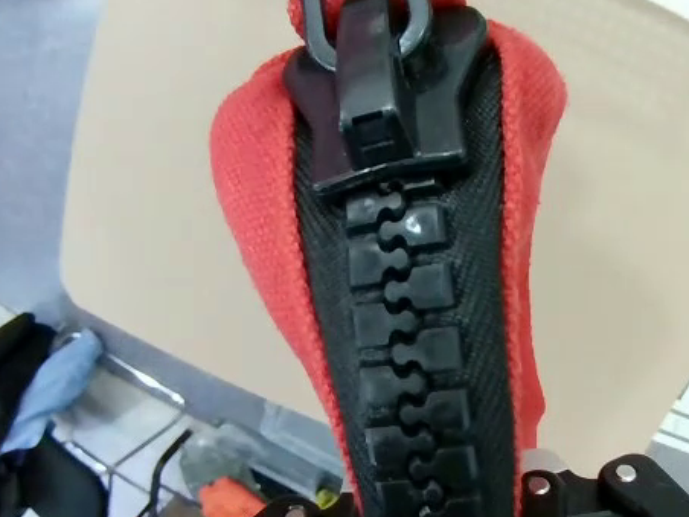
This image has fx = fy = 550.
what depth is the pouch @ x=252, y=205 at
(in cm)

8.6 centimetres

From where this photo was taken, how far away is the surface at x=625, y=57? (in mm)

346 millimetres

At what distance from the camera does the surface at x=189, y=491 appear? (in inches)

67.0 inches

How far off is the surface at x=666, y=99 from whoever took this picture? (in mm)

345 millimetres

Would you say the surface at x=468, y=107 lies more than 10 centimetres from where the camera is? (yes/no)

no

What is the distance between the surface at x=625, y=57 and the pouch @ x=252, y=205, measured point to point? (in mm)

365 millimetres

